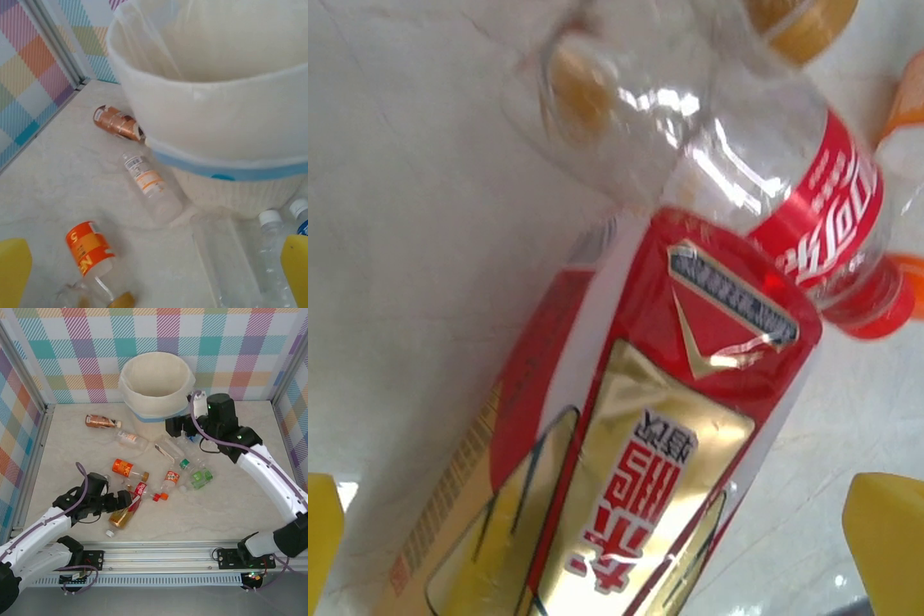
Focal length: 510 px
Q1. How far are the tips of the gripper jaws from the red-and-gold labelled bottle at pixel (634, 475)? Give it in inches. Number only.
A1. 0.7

